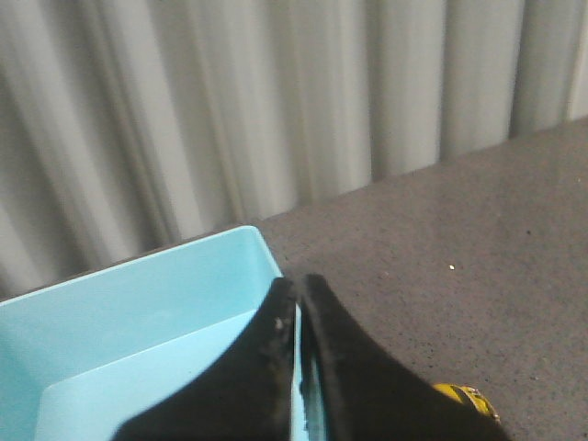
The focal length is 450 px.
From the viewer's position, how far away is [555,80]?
728 mm

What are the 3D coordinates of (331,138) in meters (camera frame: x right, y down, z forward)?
(0.053, -0.093, 0.657)

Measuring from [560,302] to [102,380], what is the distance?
0.443m

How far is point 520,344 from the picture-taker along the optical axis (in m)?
0.408

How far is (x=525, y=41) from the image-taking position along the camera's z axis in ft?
2.300

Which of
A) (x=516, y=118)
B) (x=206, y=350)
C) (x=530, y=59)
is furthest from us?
(x=516, y=118)

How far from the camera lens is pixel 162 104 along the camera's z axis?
21.41 inches

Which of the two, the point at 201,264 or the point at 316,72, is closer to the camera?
the point at 201,264

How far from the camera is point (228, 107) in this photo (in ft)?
1.979

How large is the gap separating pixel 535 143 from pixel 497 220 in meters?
0.239

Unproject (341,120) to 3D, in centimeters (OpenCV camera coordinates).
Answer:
(6.6, -11.5, 63.8)

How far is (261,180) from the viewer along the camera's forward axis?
0.646 m

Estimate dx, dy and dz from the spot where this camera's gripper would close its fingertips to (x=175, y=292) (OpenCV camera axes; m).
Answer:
(-0.114, 0.053, 0.317)

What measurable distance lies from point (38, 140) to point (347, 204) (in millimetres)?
404

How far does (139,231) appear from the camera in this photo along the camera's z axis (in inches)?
24.33

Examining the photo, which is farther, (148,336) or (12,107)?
(12,107)

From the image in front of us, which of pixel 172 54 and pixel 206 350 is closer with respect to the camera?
pixel 206 350

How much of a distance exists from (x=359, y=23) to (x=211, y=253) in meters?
0.353

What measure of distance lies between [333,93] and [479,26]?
9.14 inches

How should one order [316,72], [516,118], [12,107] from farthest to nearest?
[516,118] > [316,72] > [12,107]

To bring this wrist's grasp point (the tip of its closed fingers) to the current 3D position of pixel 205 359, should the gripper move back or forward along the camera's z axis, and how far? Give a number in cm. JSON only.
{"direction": "forward", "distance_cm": 31.4}

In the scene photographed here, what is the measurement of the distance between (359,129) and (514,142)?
286mm

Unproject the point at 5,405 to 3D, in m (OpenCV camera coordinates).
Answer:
(-0.227, 0.160, 0.359)

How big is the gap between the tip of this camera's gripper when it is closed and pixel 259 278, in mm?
331

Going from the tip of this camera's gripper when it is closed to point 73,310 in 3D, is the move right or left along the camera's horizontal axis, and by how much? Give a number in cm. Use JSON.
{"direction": "left", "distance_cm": 19.6}

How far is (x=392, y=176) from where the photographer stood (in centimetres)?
70.6

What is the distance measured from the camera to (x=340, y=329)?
0.083 metres
